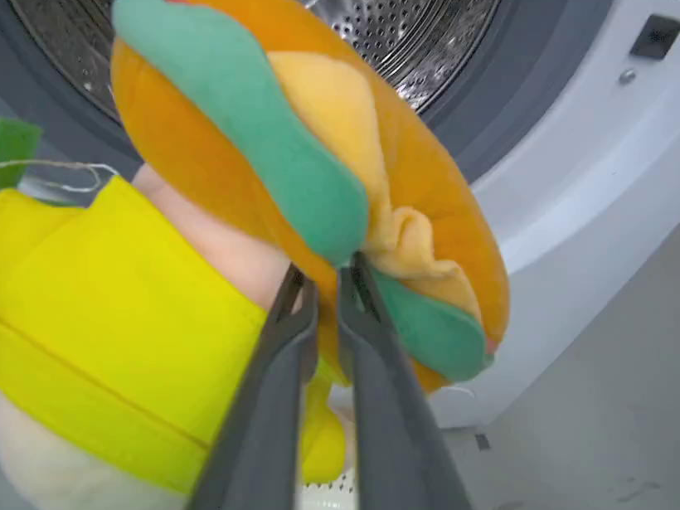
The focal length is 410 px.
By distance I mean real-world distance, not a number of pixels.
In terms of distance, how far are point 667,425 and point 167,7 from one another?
0.792 meters

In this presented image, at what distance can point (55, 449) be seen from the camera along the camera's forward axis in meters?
0.098

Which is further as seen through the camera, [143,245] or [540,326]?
[540,326]

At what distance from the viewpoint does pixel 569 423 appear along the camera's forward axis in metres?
0.578

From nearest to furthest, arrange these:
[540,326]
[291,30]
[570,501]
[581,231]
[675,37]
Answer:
1. [291,30]
2. [675,37]
3. [581,231]
4. [540,326]
5. [570,501]

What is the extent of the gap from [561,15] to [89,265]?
0.236 metres

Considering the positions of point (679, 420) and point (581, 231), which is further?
point (679, 420)

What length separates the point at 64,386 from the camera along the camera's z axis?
0.311 ft

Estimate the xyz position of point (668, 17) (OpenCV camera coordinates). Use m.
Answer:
(0.175, -0.127, 0.203)

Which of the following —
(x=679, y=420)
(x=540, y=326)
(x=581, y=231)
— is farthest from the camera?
(x=679, y=420)

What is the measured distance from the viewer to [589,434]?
1.867ft

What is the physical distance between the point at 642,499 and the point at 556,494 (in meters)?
0.118

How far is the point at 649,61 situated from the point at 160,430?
292 mm

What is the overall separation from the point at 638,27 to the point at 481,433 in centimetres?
50.1

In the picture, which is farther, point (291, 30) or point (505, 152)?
point (505, 152)

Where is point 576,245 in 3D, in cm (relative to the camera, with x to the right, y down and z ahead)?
(17.0, -0.7, 29.1)

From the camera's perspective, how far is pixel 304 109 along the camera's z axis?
0.283 feet

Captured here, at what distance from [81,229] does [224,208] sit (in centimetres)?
3.7

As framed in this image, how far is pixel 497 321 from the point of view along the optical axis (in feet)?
0.424

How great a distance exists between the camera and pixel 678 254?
2.988 ft

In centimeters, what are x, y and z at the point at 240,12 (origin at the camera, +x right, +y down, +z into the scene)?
(-2.2, -5.4, 8.7)

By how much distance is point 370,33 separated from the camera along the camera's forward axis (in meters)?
0.553

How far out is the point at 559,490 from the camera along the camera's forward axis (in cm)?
51.1
